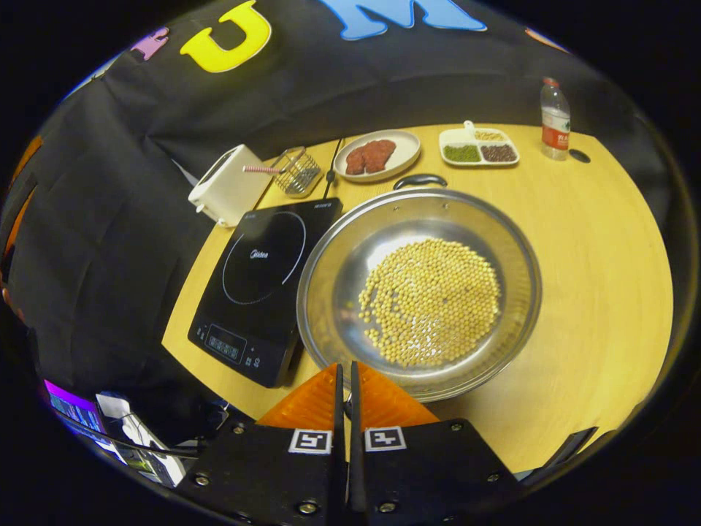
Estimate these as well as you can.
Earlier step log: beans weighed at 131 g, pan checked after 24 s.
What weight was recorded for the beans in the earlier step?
The beans were recorded at 131 g.
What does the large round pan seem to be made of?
It seems to be made of shiny metal, probably stainless steel.
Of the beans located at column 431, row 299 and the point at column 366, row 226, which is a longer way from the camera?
point at column 366, row 226
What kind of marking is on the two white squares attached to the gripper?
Black-and-white square marker patterns
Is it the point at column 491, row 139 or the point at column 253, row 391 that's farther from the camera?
point at column 491, row 139
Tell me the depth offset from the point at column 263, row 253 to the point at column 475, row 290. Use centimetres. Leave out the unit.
-14.7
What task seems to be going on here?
Handling or preparing food
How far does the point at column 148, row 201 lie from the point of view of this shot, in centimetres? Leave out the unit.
66.1
